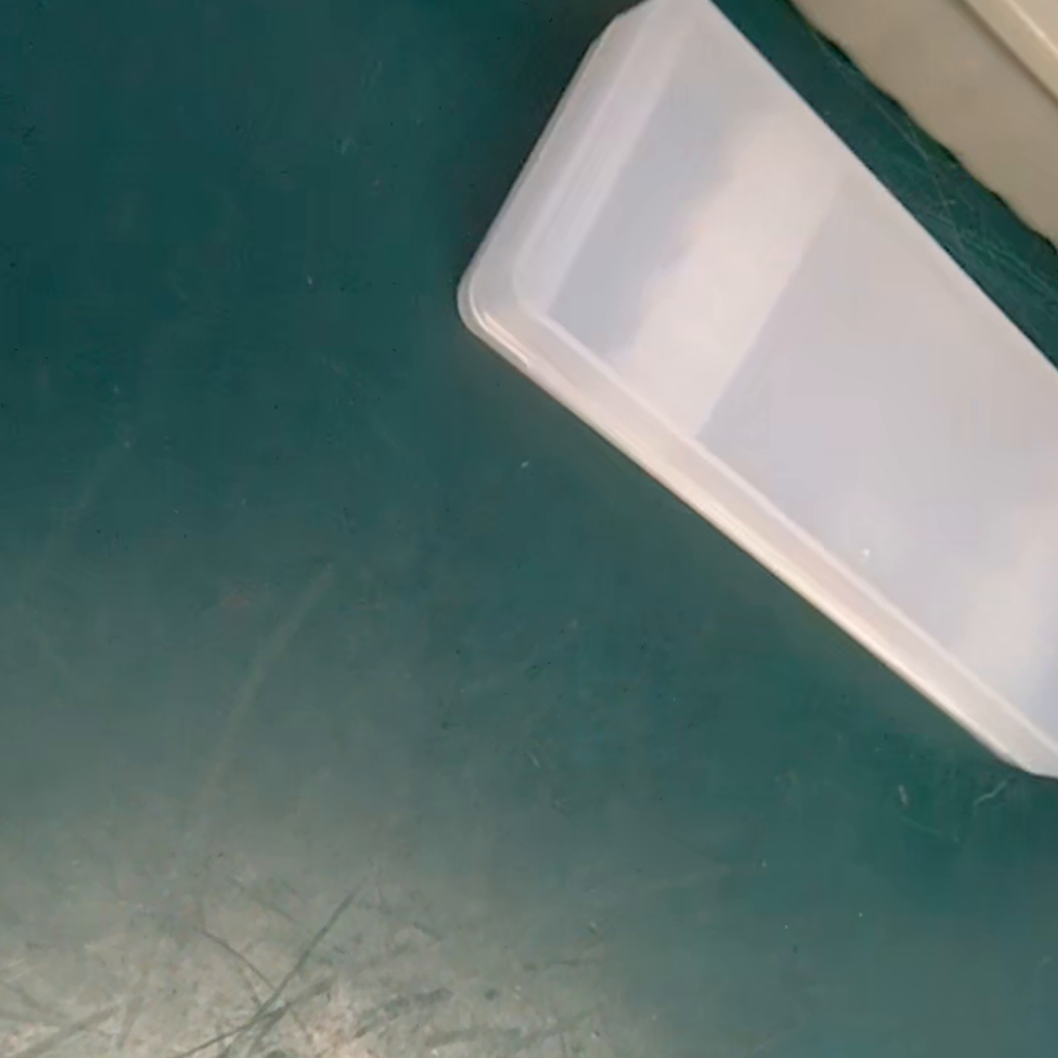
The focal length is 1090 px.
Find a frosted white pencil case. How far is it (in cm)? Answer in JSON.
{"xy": [842, 378], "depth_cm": 22.9}
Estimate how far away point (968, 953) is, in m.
0.28
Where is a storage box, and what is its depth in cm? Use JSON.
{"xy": [927, 25], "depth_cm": 20.6}
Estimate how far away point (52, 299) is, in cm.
18.8
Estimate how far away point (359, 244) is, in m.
0.21
